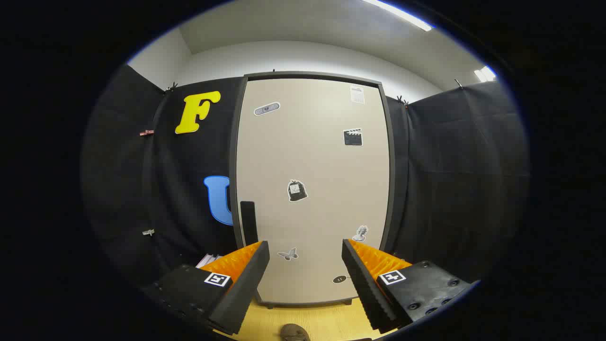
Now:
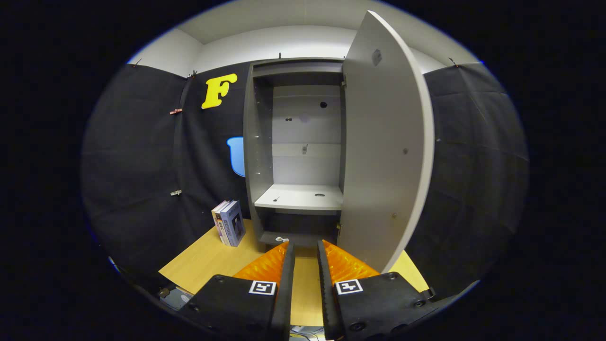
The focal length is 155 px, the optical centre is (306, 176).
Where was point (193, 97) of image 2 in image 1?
[167, 117]
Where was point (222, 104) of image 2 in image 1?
[199, 129]
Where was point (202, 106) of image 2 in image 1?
[176, 130]
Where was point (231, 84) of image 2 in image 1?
[212, 104]
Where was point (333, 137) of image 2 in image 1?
hidden
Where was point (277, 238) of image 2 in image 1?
hidden
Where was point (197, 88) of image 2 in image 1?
[173, 106]
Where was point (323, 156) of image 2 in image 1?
hidden
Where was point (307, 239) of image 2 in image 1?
hidden
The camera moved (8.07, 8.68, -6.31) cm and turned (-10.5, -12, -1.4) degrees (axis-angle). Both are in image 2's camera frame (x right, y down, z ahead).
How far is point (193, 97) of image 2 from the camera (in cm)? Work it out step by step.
Same point in image 1: (167, 117)
Lens distortion: too large to triangulate
Estimated depth ≈ 77.5 cm
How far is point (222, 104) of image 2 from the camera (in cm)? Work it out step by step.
Same point in image 1: (199, 129)
Lens distortion: too large to triangulate
Estimated depth ≈ 79.3 cm
